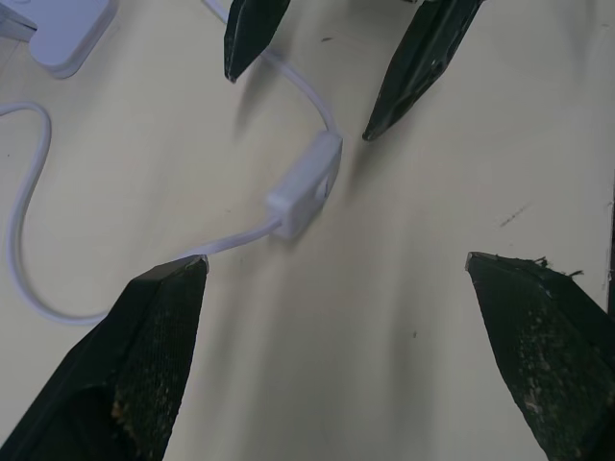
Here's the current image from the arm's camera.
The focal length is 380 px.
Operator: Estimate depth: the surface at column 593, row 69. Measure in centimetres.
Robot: about 20.1 cm
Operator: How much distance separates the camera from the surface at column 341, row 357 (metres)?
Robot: about 0.170 m
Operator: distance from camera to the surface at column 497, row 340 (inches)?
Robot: about 3.5 in
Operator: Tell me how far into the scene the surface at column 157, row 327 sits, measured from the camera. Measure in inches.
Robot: about 2.8 in
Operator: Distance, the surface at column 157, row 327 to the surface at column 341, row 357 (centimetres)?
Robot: about 11.5 cm
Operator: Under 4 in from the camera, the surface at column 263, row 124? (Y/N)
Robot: N
